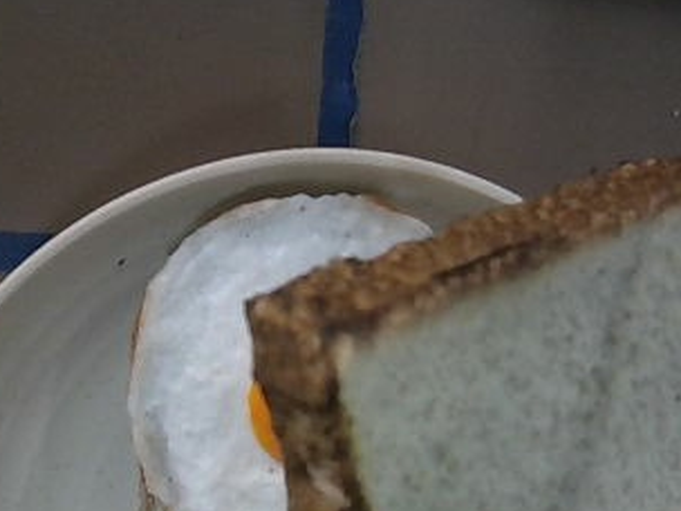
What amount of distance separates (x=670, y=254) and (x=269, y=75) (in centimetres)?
11.4

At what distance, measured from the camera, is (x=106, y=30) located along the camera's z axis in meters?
0.246

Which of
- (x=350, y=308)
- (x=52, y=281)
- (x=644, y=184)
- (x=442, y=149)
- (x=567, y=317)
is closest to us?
(x=350, y=308)

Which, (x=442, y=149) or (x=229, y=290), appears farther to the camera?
(x=442, y=149)

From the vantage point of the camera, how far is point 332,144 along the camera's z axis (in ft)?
0.844

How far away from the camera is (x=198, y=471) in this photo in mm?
231

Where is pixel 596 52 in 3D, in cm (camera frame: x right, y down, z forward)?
(6.4, -5.0, 26.7)

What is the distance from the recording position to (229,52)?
0.824ft

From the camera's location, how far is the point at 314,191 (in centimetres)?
23.9

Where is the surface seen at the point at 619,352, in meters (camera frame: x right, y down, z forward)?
(0.046, 0.016, 0.173)

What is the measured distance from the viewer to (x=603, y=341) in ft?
0.553

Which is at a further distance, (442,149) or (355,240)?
(442,149)

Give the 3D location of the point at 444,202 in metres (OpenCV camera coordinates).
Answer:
(0.024, -0.012, 0.242)

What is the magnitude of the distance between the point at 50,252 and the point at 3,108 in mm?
44

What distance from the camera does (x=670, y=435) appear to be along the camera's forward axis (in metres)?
0.192

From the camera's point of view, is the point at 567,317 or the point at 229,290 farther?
the point at 229,290

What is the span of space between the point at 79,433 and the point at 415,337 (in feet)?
0.429

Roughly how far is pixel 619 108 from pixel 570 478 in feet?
0.415

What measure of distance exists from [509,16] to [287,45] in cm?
5.5

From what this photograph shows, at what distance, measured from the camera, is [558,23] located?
26.5 cm

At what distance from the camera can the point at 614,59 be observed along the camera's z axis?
0.268 m

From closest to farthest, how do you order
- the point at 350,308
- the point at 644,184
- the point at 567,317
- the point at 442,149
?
1. the point at 350,308
2. the point at 567,317
3. the point at 644,184
4. the point at 442,149

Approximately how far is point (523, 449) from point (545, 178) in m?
0.119
